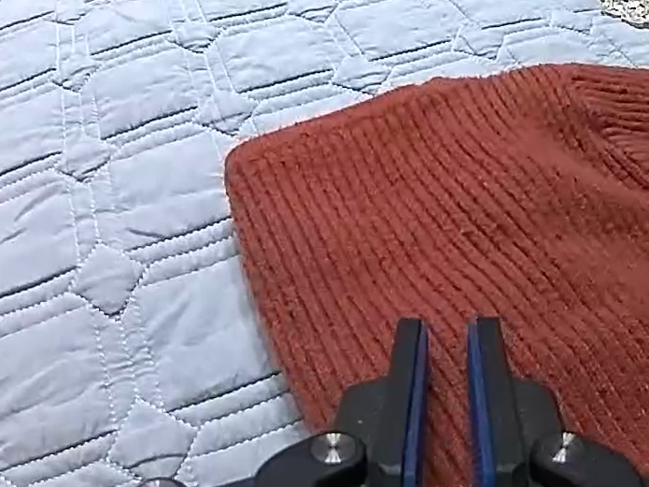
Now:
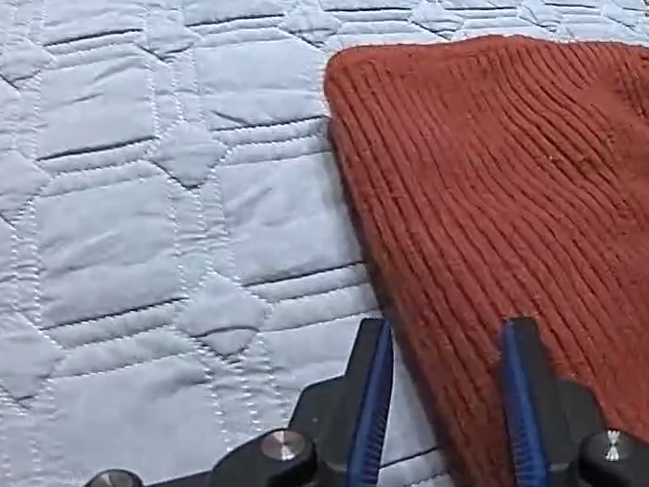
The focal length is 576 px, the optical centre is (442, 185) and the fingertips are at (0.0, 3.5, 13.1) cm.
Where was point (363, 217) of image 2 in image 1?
[267, 326]
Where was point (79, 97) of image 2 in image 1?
[8, 235]
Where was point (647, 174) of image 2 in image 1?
[579, 226]
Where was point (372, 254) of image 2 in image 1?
[281, 367]
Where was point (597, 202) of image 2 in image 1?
[516, 277]
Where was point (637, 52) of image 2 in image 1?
[568, 73]
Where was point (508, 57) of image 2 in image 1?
[420, 110]
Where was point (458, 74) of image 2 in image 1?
[364, 143]
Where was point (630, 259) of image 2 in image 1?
[560, 341]
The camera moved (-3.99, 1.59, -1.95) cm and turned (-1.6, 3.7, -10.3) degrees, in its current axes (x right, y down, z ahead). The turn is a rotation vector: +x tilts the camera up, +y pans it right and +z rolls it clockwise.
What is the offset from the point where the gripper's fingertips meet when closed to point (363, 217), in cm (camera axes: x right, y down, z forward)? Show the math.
Match in image 1: (267, 326)
Lens distortion: small
Without the rotation = (267, 326) rotated by (1.6, -3.7, 10.3) degrees = (205, 275)
Disparity in x = 205 − 363 = -158 px
Pixels from centre = 205 − 442 = -237 px
Depth = (focal length × move right − pixels from centre × move ahead) / disparity = (576 × (-3.99) − (-237) × (-1.95)) / (-158) = (-2298.24 − 462.15) / (-158) = -2760.39 / (-158) = 17.5 cm
Right of the camera = (x − centre x) × depth / focal length = (363 − 442) × 17.5 / 576 = -2.4 cm
Down from the camera = (y − centre y) × depth / focal length = (217 − 185) × 17.5 / 576 = 1.0 cm
From the fingertips = (right, down, depth) − fingertips = (-2.4, 1.0, 17.5) − (0.0, 3.5, 13.1) = (-2.4, -2.5, 4.4) cm
Would closing now pinch that exact spot? no
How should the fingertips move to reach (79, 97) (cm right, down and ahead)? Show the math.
Match in image 1: (8, 235)
Lens distortion: too large to triangulate
Estimated depth ≈ 17.6 cm
Right of the camera ≈ -13.1 cm
Down from the camera ≈ -3.1 cm
From the fingertips = (right, down, depth) − fingertips = (-13.1, -3.1, 17.6) − (0.0, 3.5, 13.1) = (-13.1, -6.6, 4.5) cm
Would closing now pinch that exact spot? no
